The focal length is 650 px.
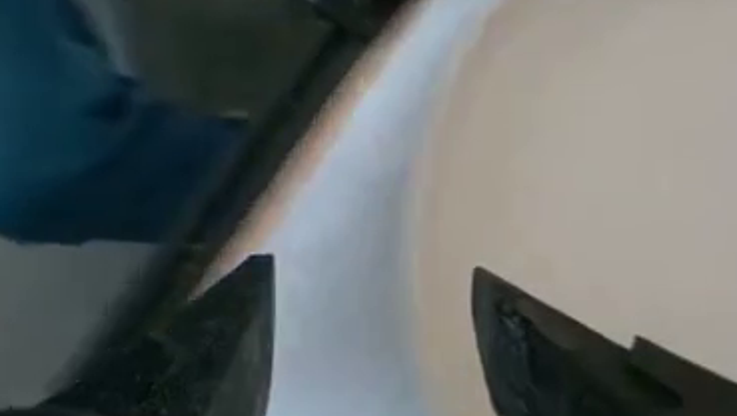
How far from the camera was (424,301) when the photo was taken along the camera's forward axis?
17.5cm

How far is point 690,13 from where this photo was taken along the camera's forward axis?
18.2cm

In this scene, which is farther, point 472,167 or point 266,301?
point 472,167

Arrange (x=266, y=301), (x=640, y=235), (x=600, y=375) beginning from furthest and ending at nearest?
(x=640, y=235)
(x=266, y=301)
(x=600, y=375)

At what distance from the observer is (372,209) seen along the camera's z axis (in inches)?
7.03

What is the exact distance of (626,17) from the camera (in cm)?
18.2

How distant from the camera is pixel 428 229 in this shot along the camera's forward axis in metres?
0.177

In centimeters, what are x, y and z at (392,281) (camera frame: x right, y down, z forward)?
(0.6, 1.9, 17.7)

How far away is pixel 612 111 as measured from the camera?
0.589ft

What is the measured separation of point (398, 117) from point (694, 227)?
3.20 inches

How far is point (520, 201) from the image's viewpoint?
6.99 inches

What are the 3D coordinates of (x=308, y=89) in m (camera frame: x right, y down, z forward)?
(-0.018, -0.035, 0.185)

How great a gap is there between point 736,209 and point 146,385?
0.534 ft

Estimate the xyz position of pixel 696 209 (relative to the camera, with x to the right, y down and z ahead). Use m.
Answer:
(0.084, 0.000, 0.176)

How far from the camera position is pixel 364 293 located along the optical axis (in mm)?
176

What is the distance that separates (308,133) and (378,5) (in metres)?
0.042

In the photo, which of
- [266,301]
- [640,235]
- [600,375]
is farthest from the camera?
[640,235]

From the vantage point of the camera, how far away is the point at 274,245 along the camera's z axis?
17.8 centimetres

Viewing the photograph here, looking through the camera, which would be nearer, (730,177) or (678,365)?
(678,365)

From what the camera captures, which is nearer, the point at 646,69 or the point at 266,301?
the point at 266,301

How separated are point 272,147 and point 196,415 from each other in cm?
12.8

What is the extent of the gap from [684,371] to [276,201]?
0.410 ft

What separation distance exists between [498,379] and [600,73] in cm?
11.4
